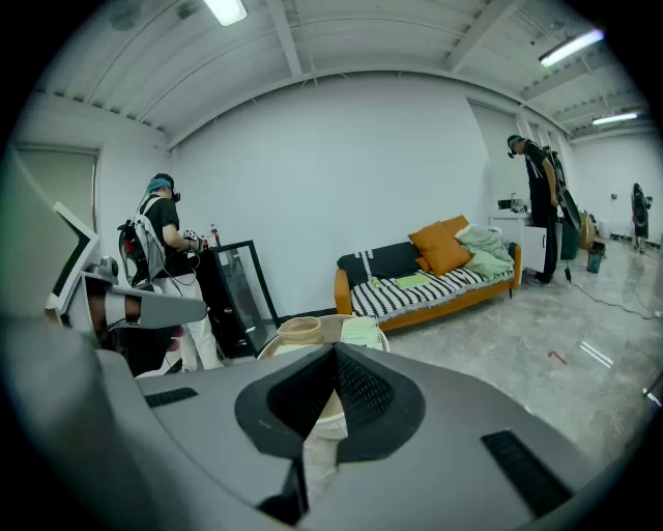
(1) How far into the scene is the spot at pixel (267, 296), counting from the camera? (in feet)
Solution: 4.5
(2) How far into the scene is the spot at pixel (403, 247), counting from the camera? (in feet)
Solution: 4.9
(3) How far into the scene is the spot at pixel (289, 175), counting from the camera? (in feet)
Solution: 4.6
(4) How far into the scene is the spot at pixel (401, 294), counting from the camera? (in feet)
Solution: 3.5
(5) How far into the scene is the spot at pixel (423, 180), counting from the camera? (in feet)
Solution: 4.6
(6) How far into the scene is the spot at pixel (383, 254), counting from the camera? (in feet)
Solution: 4.9
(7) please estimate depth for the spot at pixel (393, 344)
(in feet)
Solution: 3.6
